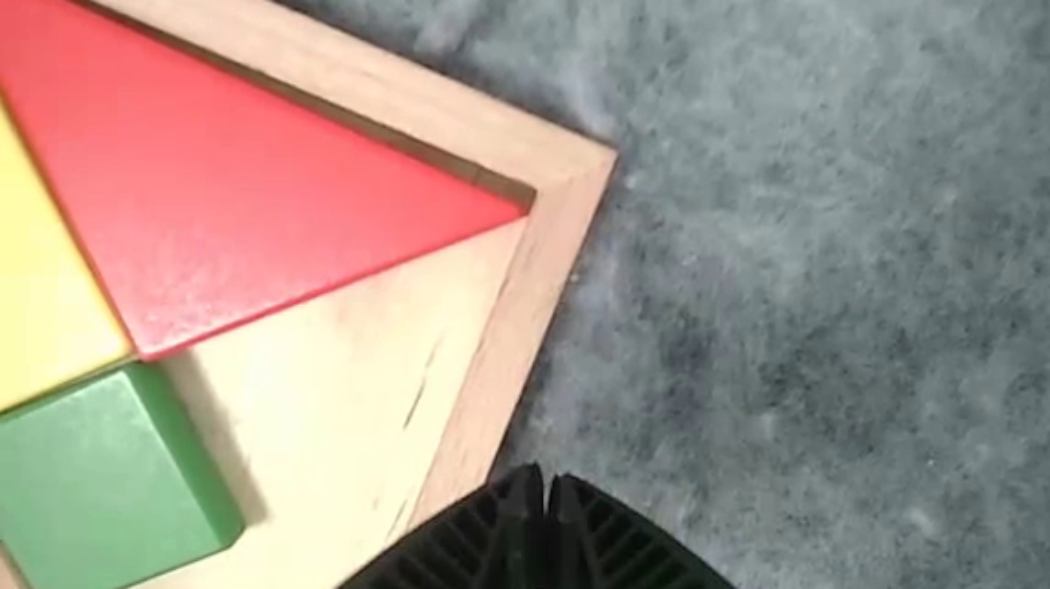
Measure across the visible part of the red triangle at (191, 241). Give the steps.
True size ~ 4.9 cm
Edge pixels: (140, 353), (262, 88)
Apparent size = sqrt((262 - 140)**2 + (353 - 88)**2) = 292 px
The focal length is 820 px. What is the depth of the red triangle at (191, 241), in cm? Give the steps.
Depth = focal length * true size / apparent size = 820 * 4.9 / 292 = 13.8 cm
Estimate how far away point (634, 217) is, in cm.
14.7
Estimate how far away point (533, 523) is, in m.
0.12
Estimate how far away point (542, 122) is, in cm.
13.6
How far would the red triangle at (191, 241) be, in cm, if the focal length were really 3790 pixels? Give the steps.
Depth = focal length * true size / apparent size = 3790 * 4.9 / 292 = 63.6 cm
